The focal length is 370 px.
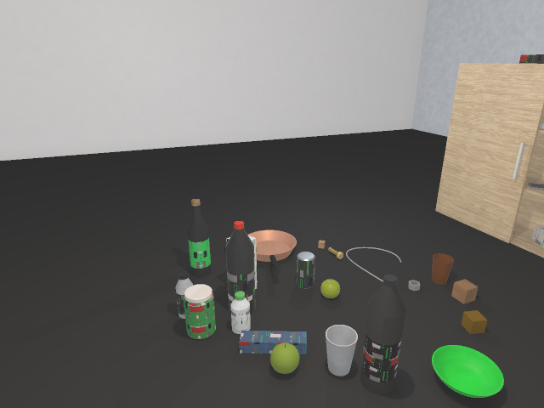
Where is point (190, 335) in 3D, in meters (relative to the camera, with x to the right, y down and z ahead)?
(-0.238, 0.389, 1.113)

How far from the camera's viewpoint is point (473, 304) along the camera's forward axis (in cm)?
124.6

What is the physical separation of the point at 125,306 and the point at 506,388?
1155mm

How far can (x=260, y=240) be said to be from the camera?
5.608ft

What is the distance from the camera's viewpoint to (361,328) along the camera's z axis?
1.145m

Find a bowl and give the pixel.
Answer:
(467, 371)

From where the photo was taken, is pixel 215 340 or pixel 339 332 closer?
pixel 339 332

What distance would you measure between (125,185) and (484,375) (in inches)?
88.35

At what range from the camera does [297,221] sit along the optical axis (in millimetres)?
1931

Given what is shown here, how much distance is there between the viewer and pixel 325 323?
1172 mm

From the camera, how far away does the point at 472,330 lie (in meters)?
1.103

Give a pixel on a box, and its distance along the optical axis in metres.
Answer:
(270, 341), 1.044 metres

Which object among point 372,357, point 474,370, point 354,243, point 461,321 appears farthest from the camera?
point 354,243

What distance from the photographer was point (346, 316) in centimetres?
120.1

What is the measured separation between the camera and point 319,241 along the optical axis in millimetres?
1650

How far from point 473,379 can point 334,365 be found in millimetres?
366

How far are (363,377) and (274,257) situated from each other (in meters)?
0.631

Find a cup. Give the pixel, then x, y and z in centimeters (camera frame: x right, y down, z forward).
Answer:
[441,269], at (62.6, 24.1, 133.5)

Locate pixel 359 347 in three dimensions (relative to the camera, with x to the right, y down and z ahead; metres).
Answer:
(0.255, 0.419, 1.070)

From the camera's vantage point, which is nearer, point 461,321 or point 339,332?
point 339,332

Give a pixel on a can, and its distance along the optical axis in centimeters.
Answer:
(305, 269), 132.1 centimeters
